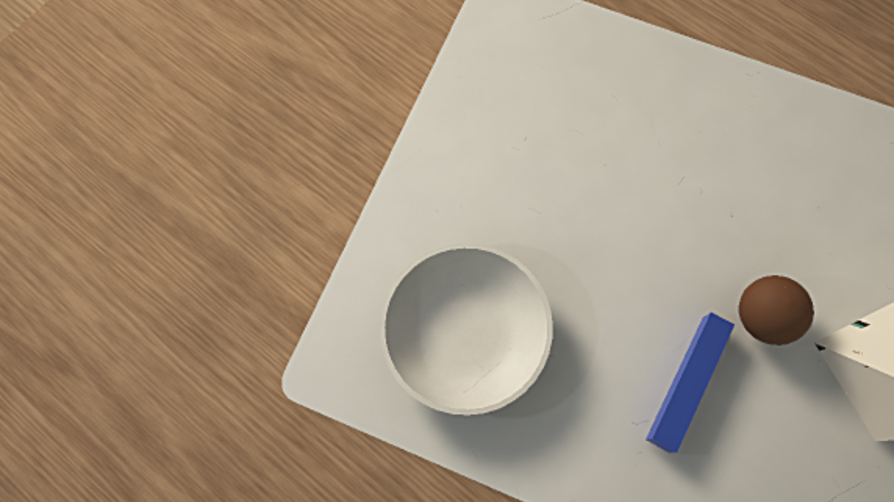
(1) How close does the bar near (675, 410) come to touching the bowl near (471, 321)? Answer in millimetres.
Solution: Approx. 70 millimeters
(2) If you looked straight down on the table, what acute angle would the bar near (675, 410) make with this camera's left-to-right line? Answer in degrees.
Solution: Approx. 60°
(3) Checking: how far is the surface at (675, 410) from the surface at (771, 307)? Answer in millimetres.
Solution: Approx. 77 millimeters
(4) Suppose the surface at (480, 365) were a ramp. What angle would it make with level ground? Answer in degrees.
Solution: Approx. 2°
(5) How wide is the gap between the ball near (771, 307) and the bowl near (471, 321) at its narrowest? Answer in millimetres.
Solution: Approx. 109 millimeters
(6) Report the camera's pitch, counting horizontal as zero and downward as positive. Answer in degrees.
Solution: Approx. 73°
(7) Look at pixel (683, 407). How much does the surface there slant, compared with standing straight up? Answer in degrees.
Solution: Approx. 90°
